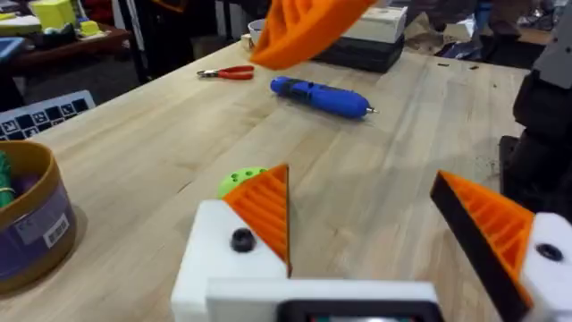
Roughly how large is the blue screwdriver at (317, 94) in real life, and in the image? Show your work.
True span ≈ 21.7 cm
Endpoints: (272, 81), (376, 112)
Span in pixels = √((376 - 272)² + (112 - 81)²) = 109 px
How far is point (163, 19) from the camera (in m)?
2.293
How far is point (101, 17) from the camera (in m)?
3.443
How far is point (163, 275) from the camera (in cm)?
33.2
